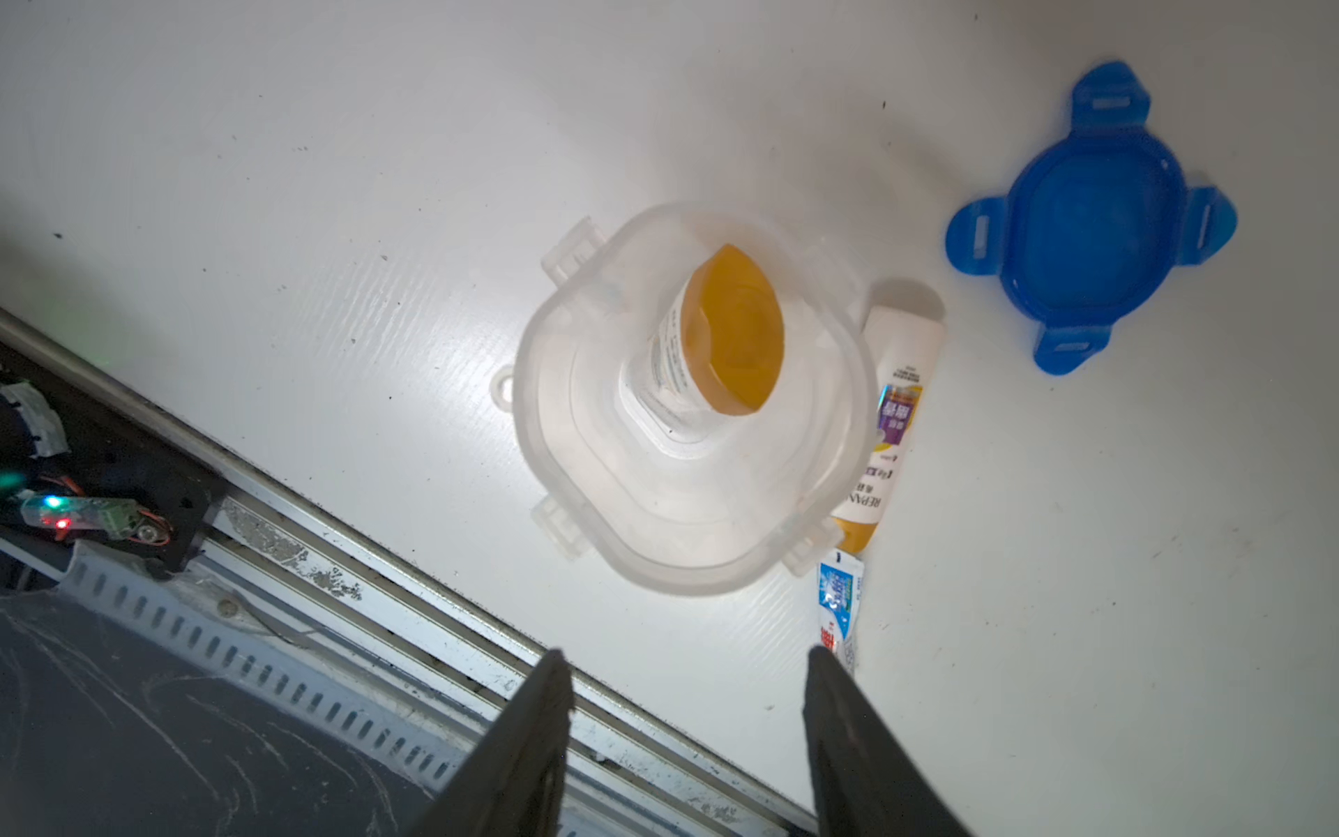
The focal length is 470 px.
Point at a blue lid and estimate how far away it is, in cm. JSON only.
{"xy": [1090, 231], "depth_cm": 22.9}
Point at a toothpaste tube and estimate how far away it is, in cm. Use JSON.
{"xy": [839, 568], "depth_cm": 27.1}
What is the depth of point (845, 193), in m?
0.227
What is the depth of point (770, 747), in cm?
31.0
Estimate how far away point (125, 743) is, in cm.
28.6
